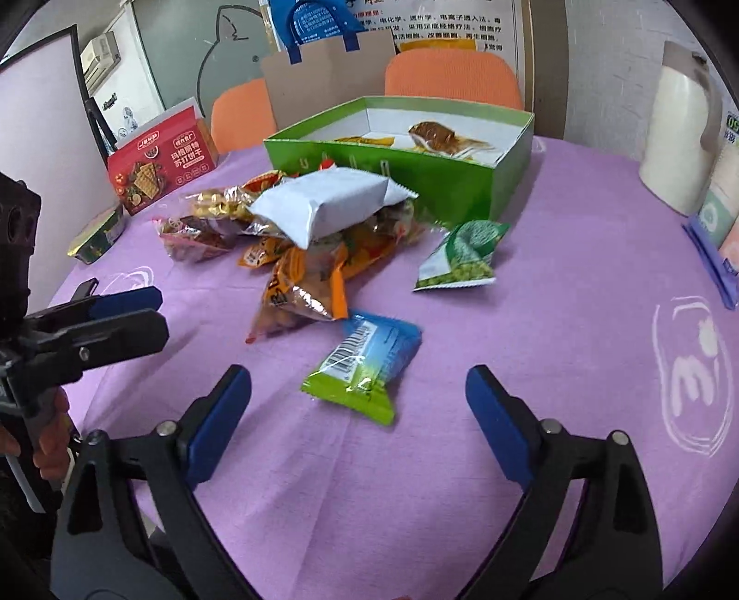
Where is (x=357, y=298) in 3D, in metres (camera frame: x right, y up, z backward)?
(0.001, -0.005, -0.197)

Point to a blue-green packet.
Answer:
(365,364)

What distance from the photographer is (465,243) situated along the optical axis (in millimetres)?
165

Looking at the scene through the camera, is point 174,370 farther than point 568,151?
No

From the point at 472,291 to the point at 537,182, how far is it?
19.5 centimetres

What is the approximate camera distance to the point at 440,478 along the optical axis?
0.365 feet

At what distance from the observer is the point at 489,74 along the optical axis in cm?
48.3

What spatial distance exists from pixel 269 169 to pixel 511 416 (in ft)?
1.46

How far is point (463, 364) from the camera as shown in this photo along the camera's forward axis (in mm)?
150

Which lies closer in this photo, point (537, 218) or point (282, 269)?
point (282, 269)

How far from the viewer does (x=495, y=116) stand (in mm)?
284

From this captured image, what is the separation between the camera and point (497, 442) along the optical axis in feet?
0.24

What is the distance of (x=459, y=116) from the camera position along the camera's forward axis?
318 millimetres

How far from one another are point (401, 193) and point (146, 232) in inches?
16.60

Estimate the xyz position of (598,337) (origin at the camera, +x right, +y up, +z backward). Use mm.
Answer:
(158, -31, -134)

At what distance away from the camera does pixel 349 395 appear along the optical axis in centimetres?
13.3

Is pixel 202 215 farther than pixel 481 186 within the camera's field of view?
Yes

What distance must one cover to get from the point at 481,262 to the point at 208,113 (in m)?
1.55
